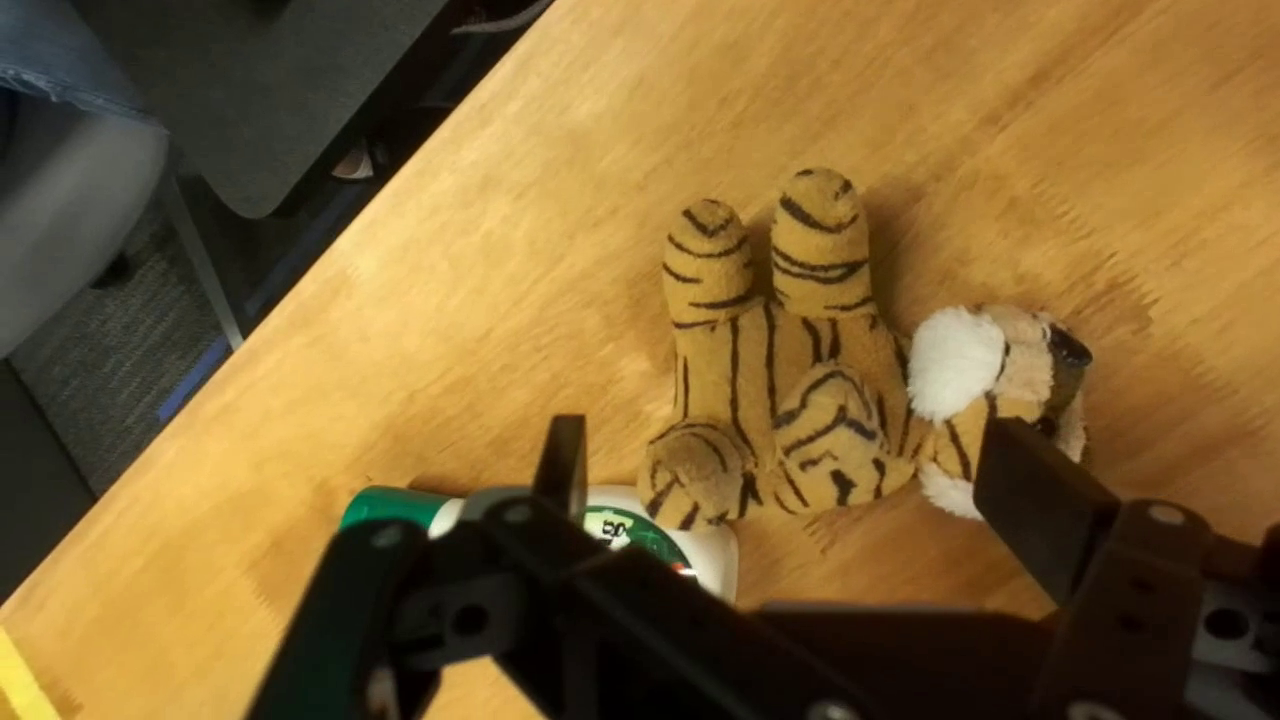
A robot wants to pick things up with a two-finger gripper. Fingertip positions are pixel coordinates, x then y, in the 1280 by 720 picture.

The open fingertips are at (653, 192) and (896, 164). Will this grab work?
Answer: No

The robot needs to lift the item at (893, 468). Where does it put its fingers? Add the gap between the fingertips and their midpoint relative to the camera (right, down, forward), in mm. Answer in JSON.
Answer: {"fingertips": [[649, 269], [903, 255]], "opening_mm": 83, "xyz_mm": [42, -33, 242]}

